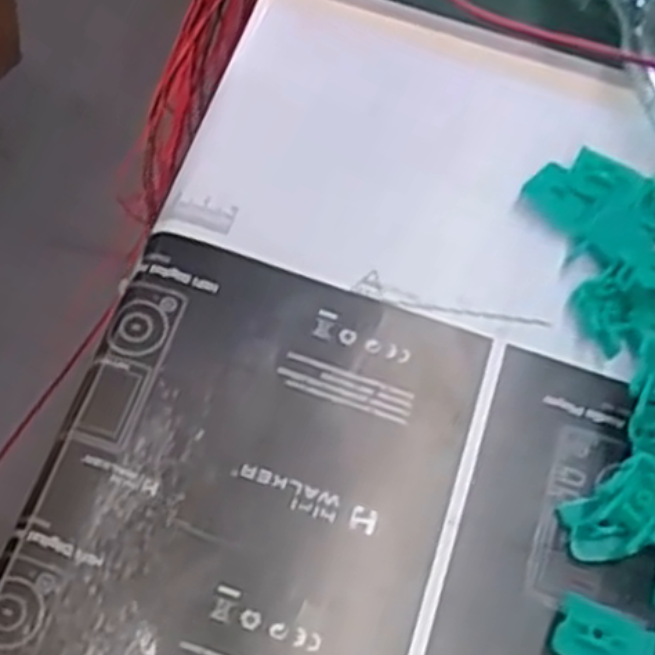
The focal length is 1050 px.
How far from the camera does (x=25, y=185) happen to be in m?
1.29

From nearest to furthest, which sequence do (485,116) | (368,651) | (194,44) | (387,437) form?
(368,651)
(387,437)
(485,116)
(194,44)

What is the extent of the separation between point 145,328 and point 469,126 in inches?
5.84

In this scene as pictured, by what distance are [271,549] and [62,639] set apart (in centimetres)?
6.0

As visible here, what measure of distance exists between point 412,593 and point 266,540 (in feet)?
0.14

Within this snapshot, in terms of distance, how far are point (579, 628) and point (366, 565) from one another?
2.24 inches

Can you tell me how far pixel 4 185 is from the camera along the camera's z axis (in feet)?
4.26

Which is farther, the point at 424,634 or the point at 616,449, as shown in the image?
the point at 616,449

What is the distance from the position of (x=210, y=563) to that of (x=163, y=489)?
0.03 m

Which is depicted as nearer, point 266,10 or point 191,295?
point 191,295

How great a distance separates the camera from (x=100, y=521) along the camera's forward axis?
280 mm

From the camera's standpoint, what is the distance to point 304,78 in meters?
0.39

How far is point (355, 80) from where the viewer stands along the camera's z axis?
39.1 centimetres

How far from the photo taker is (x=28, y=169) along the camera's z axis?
1.28 m

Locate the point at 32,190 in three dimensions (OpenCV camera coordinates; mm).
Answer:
(-367, -171, 1291)

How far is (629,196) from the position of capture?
0.35 metres

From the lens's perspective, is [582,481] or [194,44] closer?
[582,481]

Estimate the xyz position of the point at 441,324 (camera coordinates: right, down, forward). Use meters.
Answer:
(0.034, -0.001, 0.327)

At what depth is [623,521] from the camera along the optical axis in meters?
0.29

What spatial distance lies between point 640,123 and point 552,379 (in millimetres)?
104

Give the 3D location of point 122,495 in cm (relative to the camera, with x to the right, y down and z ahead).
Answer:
(-5.7, 4.6, 28.4)

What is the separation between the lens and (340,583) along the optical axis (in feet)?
0.92

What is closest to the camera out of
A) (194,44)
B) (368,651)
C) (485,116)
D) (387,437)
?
(368,651)
